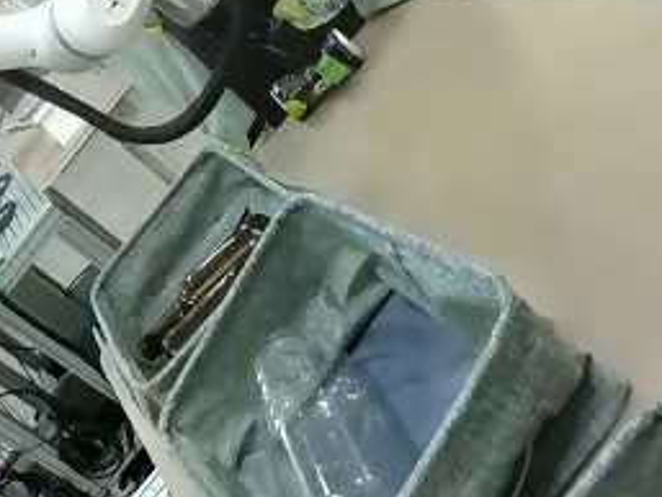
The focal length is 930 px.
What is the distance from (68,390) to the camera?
8.436 feet

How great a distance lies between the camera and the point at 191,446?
690 mm

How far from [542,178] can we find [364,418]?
0.229 meters

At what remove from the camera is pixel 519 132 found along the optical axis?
769 mm

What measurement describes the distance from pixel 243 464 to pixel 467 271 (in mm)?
301

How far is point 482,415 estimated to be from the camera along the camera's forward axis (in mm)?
468

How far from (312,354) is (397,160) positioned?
0.239 m

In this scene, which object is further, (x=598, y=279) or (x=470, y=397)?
(x=598, y=279)

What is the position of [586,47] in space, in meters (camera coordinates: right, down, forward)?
(0.221, -0.175, 0.773)

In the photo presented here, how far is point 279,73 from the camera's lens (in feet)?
3.538

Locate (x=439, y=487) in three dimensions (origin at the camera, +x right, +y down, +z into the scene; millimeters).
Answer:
(56, 123, 466)

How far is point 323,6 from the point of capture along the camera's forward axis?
3.846ft

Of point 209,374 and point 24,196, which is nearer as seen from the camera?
point 209,374

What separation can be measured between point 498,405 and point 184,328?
54.0 cm

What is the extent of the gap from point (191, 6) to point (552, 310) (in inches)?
21.08

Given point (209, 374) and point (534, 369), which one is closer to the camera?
point (534, 369)

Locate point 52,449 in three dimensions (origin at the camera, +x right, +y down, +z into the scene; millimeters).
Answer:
(-784, 565, 2497)

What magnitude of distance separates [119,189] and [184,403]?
2492mm

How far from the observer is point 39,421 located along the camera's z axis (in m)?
2.508

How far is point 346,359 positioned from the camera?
2.383 feet

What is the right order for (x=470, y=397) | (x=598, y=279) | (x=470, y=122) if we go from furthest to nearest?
(x=470, y=122) > (x=598, y=279) > (x=470, y=397)

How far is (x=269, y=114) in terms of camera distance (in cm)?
122.8

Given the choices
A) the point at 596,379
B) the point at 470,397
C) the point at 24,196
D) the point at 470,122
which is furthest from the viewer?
the point at 24,196
